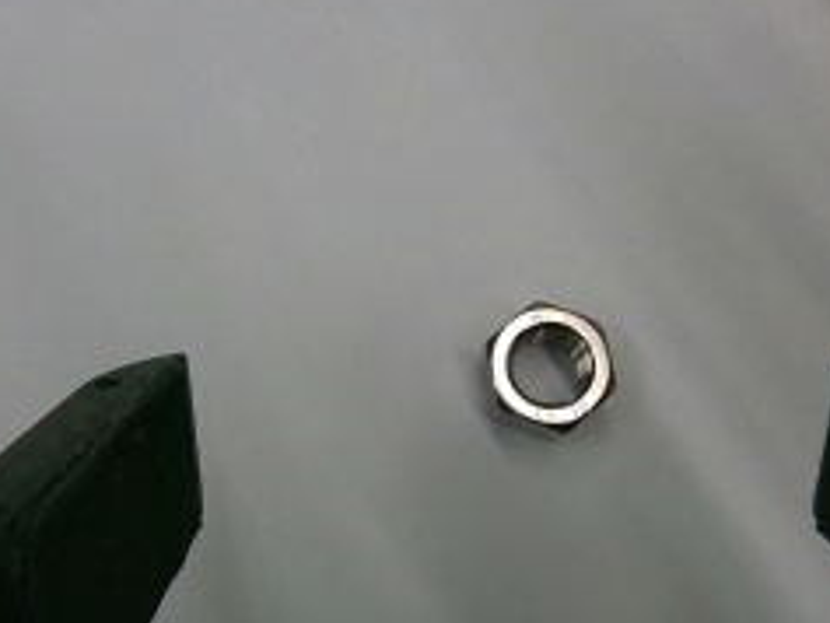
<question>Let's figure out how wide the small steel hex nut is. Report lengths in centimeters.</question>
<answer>2.1</answer>
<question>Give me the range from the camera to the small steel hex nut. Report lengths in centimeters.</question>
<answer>13.5</answer>
